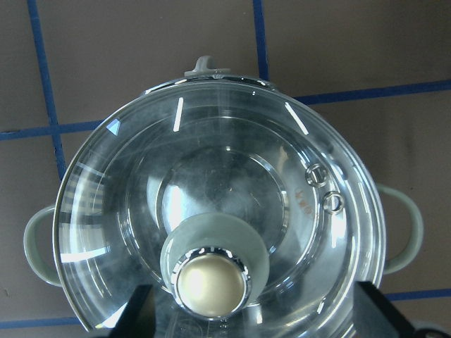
how much further does the gripper need to advance to be level with the lid at [207, 144]
Roughly is fine. -> 14cm
Am I supposed to move up or down in my camera frame to point at the lid at [207, 144]? -> up
Gripper needs to go left or right to reach the lid at [207, 144]? -> left
